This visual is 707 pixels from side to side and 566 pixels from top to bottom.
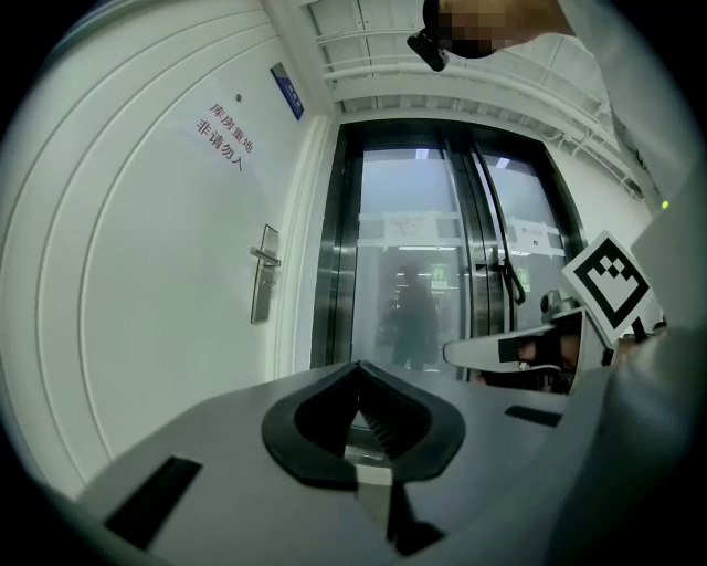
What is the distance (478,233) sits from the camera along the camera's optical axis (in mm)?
818

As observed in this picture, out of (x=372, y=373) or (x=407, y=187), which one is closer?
(x=372, y=373)

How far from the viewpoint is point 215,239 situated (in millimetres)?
348

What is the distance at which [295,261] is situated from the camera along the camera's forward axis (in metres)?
0.644

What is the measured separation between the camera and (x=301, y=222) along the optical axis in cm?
66.6

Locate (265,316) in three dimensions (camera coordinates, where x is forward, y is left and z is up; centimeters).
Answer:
(52.9, 29.8, -11.8)

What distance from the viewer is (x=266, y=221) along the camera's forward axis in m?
0.524

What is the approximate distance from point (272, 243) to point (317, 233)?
1.071 ft

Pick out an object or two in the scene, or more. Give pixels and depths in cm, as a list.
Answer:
- lock plate (262, 289): 51.3 cm

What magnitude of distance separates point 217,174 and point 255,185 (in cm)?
15.1

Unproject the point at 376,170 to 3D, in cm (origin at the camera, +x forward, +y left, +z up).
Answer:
(106.4, -17.0, 80.4)

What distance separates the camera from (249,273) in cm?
46.7

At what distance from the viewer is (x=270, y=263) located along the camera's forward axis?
1.767ft

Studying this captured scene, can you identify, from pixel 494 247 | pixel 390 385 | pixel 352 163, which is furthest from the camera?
pixel 352 163

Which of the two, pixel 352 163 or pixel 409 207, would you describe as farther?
pixel 352 163

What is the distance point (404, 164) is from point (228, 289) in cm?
129.5

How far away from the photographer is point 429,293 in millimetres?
845

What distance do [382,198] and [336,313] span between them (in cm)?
78.2
